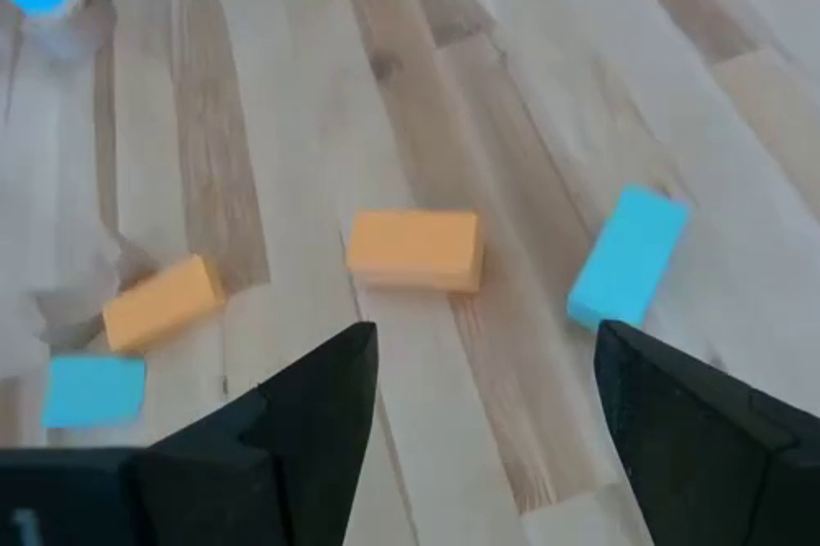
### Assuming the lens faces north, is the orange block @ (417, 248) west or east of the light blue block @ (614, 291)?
West.

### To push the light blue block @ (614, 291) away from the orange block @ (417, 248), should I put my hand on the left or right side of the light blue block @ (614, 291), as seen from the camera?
Left.

